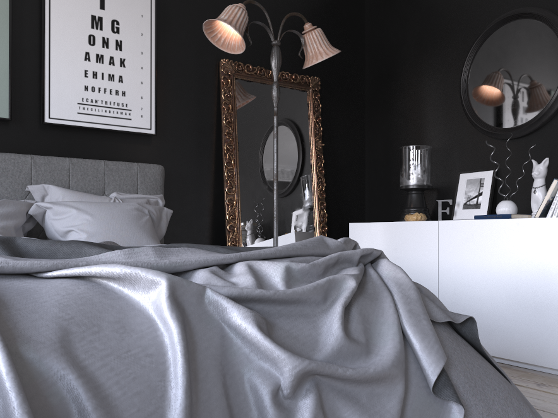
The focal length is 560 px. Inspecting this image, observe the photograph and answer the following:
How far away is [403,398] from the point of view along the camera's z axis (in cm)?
153

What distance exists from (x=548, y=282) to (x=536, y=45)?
1761 mm

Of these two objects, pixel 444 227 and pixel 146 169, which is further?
pixel 146 169

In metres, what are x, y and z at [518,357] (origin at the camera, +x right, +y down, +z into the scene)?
(1.40, 0.87, 3.22)

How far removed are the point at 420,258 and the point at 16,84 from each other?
2.94 meters

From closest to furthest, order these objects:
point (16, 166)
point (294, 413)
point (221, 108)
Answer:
point (294, 413) → point (16, 166) → point (221, 108)

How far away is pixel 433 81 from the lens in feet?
15.4

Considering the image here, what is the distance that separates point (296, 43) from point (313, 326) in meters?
3.83

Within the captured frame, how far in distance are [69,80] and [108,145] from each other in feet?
1.64

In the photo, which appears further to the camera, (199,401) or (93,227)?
(93,227)

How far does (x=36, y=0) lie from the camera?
3.82 metres

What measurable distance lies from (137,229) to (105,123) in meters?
1.04

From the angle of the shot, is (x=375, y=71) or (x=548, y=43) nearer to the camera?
(x=548, y=43)

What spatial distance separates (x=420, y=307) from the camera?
1.76 meters

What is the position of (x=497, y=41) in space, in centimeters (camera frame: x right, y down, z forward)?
(161, -124, 415)

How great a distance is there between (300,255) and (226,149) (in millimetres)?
2539

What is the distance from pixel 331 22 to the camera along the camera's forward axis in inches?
205

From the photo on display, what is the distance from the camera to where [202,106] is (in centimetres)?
445

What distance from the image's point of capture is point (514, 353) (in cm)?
324

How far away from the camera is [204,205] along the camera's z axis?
442 centimetres

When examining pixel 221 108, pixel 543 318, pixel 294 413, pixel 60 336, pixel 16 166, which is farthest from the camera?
pixel 221 108

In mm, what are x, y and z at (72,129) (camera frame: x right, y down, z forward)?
(-1420, -545, 3902)

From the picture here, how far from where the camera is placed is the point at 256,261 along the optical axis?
5.87 feet
